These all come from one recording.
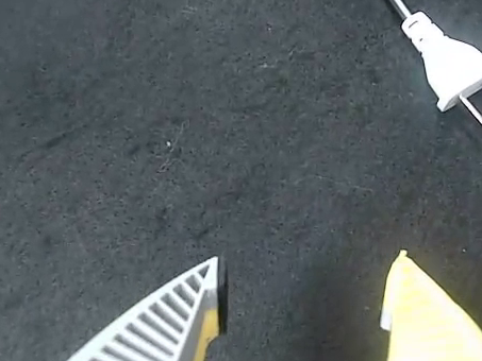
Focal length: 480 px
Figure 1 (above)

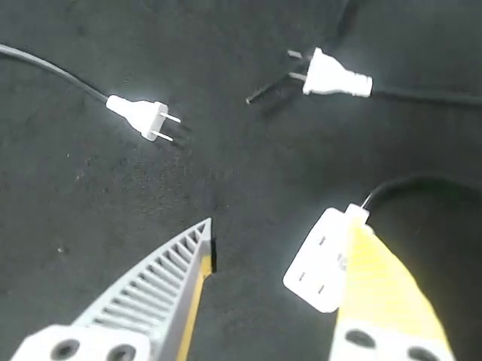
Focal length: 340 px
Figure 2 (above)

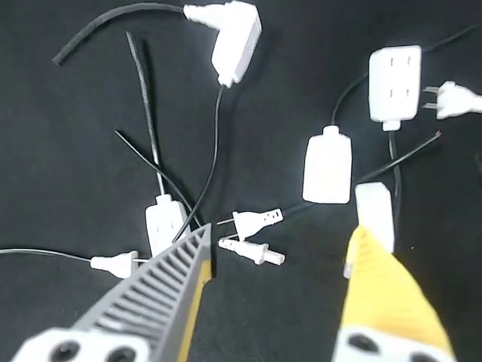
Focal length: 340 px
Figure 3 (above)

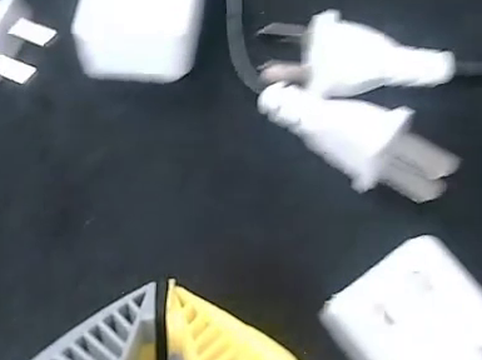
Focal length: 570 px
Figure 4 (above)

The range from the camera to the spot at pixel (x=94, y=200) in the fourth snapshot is 159 mm.
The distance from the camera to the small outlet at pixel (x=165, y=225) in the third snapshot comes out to 267 mm.
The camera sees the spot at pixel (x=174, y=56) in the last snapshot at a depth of 156 mm.
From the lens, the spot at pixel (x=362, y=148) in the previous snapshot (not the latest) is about 267 mm away.
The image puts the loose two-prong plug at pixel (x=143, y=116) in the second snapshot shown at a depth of 214 mm.
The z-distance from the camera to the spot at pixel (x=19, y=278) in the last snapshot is 151 mm.
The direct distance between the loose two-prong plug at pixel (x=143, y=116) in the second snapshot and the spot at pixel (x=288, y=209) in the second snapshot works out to 106 mm.
